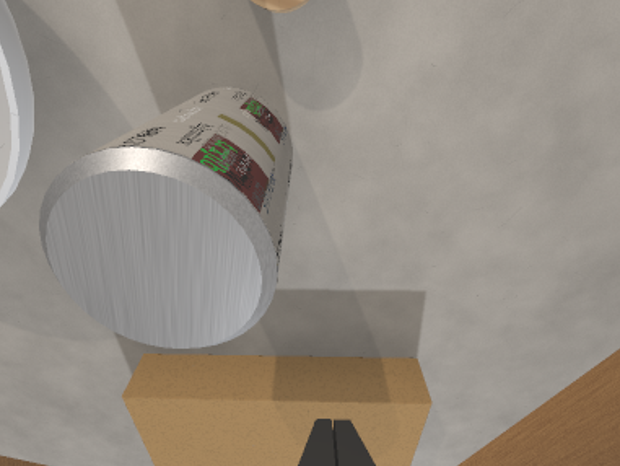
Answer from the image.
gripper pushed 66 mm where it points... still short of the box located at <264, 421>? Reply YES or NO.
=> YES
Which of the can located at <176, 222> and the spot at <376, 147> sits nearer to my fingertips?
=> Pretty sure it's the can located at <176, 222>.
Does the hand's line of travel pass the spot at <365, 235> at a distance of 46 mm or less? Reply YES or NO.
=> YES
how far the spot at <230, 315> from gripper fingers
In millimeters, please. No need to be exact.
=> Distance is 47 mm.
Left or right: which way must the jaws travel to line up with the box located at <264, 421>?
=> Looks like left.
